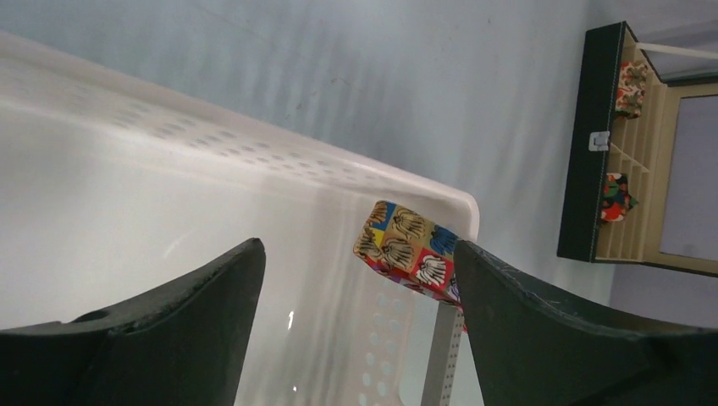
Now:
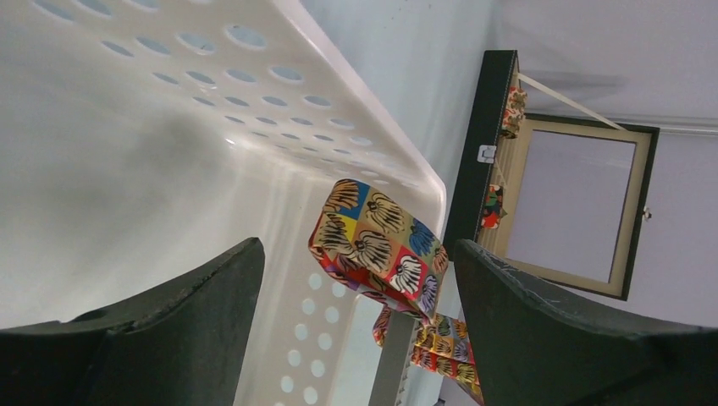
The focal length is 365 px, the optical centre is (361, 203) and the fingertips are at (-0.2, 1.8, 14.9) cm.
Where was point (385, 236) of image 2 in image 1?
[407, 241]
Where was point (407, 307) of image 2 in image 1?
[441, 296]
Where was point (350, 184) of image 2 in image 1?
[382, 204]
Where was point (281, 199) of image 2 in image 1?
[351, 218]
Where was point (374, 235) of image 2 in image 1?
[398, 241]
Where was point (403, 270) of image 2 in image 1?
[426, 266]
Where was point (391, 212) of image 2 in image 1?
[414, 222]
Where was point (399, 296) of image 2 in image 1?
[431, 287]
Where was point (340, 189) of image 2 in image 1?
[376, 208]
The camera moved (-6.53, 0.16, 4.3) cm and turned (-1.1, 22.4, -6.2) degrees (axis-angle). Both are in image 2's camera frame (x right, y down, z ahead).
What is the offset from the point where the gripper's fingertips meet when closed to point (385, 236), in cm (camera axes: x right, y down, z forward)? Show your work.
Same point in image 1: (407, 241)
Lens distortion: small
With the camera's turn undone = (407, 241) rotated by (1.1, -22.4, 6.2) degrees = (258, 232)
Disparity in x = 258 - 385 = -127 px
Pixels from centre = 258 - 361 = -103 px
Depth = (focal length × move right - pixels from centre × move ahead) / disparity = (365 × (-6.53) - (-103) × 4.3) / (-127) = (-2383.45 - (-442.9)) / (-127) = -1940.55 / (-127) = 15.3 cm
Right of the camera = (x - centre x) × depth / focal length = (385 - 361) × 15.3 / 365 = 1.0 cm
Down from the camera = (y - centre y) × depth / focal length = (236 - 203) × 15.3 / 365 = 1.4 cm
Offset = (right, down, depth) - fingertips = (1.0, 1.4, 15.3) - (-0.2, 1.8, 14.9) = (1.2, -0.4, 0.4) cm
Between the fingers? maybe
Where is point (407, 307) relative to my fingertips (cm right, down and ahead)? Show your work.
Same point in image 1: (441, 296)
Lens distortion: small
With the camera's turn undone = (441, 296) rotated by (1.1, -22.4, 6.2) degrees = (286, 289)
Disparity in x = 286 - 407 = -121 px
Pixels from centre = 286 - 361 = -75 px
Depth = (focal length × move right - pixels from centre × move ahead) / disparity = (365 × (-6.53) - (-75) × 4.3) / (-121) = (-2383.45 - (-322.5)) / (-121) = -2060.95 / (-121) = 17.0 cm
Right of the camera = (x - centre x) × depth / focal length = (407 - 361) × 17.0 / 365 = 2.1 cm
Down from the camera = (y - centre y) × depth / focal length = (307 - 203) × 17.0 / 365 = 4.8 cm
Offset = (right, down, depth) - fingertips = (2.1, 4.8, 17.0) - (-0.2, 1.8, 14.9) = (2.3, 3.0, 2.1) cm
Between the fingers? no
